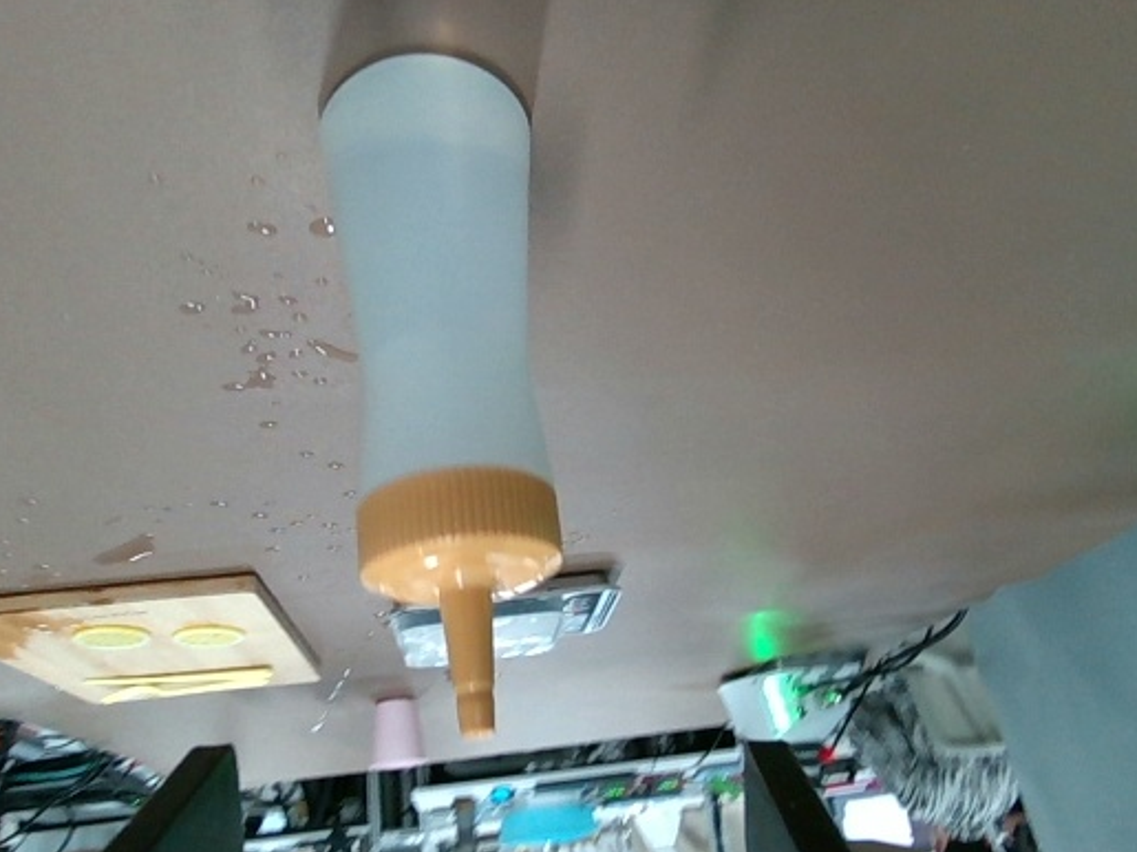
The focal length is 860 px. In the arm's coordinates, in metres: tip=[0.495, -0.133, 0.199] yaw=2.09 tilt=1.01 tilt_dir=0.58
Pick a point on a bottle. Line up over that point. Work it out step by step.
Bottle: at (429, 325)
Where the gripper would land: (435, 13)
Offset right in the image ~ -0.010 m
Offset up in the image ~ -0.023 m
Image right, in the arm's axes = (cos(yaw), sin(yaw)) = (cos(2.09), sin(2.09)) = (-0.496, 0.868)
Image up, in the arm's axes = (-sin(yaw), cos(yaw)) = (-0.868, -0.496)
Move = offset right * image right + offset up * image up = -0.010 * (-0.496, 0.868) + (-0.023) * (-0.868, -0.496) = (0.025, 0.003) m
Target = tip + move = (0.495, -0.133) + (0.025, 0.003) = (0.520, -0.130) m
Distance to move = sqrt(0.025**2 + 0.003**2) = 0.025 m
Lined up before the move (within 0.02 m)? 0.025 >= 0.02, so no
